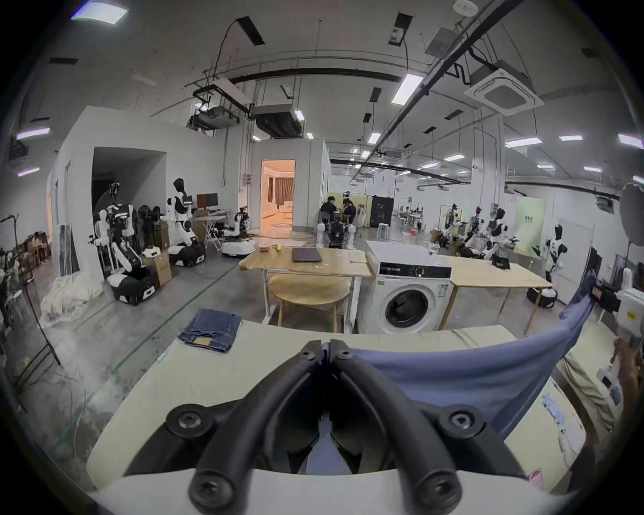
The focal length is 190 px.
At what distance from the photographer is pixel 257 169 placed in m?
5.55

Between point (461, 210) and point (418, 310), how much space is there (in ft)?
20.82

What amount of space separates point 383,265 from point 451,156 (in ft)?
23.94

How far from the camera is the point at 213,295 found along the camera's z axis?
2117mm

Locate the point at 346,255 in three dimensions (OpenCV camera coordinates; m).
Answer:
(0.208, -0.018, 1.623)

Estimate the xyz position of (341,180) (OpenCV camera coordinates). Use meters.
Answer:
(0.816, -3.268, 7.626)

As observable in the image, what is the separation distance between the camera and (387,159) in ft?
24.17

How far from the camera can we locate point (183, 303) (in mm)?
1855

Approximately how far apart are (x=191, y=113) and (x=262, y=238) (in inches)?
172.93

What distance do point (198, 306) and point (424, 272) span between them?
7.416 ft

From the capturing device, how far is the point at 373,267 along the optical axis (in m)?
1.34

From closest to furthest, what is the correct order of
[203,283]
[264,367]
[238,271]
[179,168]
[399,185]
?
[264,367], [203,283], [238,271], [179,168], [399,185]

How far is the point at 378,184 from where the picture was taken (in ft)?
23.98

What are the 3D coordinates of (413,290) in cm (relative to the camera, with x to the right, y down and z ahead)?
(65.5, 23.2, 125.8)

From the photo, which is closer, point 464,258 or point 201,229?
point 464,258

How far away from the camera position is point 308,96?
5.35 m

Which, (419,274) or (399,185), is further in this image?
(399,185)

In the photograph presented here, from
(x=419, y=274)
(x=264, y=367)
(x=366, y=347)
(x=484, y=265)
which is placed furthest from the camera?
(x=484, y=265)

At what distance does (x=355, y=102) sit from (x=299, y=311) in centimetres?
762.0

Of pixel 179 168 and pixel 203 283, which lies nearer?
pixel 203 283

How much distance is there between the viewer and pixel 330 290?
65.28 inches

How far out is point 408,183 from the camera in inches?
279.69

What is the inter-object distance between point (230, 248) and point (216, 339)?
9.813ft
